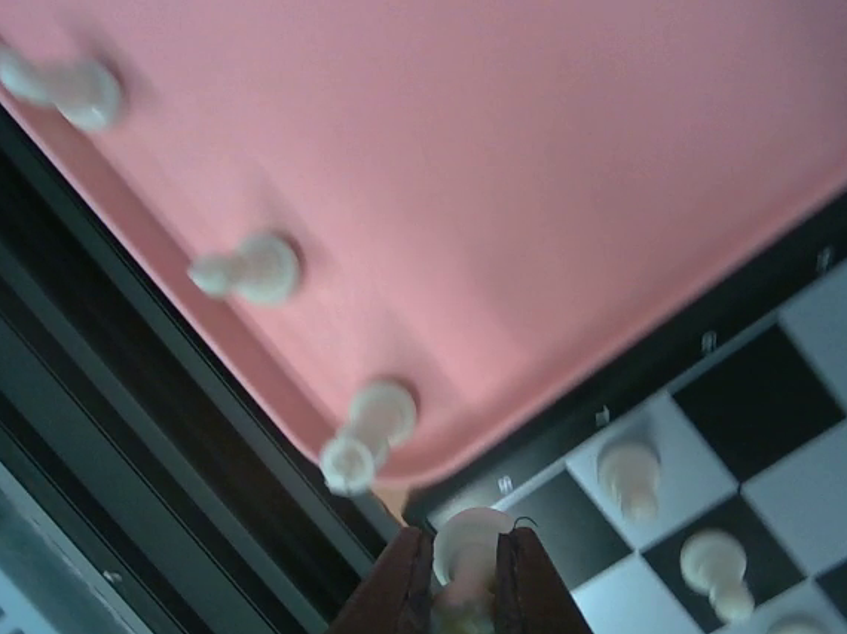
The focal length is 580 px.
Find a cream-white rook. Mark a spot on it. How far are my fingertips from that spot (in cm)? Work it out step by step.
Where the fingertips would meet: at (467, 561), depth ≈ 9.5 cm
Cream-white rook: at (714, 560), depth ≈ 14.4 cm
Forward = object depth - fingertip depth = 14.4 - 9.5 = 4.9 cm
Right of the fingertips ≈ 6.2 cm
Down from the fingertips ≈ 1.7 cm
Straight-line distance = √(forward² + right² + down²) = √(4.9² + 6.2² + 1.7²) = 8.1 cm
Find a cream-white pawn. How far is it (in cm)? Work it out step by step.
Position in the image: (260, 270)
Opposite edges: (244, 242), (244, 297)
Apparent size = 297 - 242 = 55 px
Real size ≈ 1.5 cm
Depth = focal length × real size / apparent size = 580 × 1.5 / 55 = 15.8 cm
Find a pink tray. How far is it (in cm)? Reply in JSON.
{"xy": [508, 181], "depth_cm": 15.2}
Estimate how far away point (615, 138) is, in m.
0.147
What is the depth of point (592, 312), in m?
0.157
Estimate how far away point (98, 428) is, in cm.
19.2
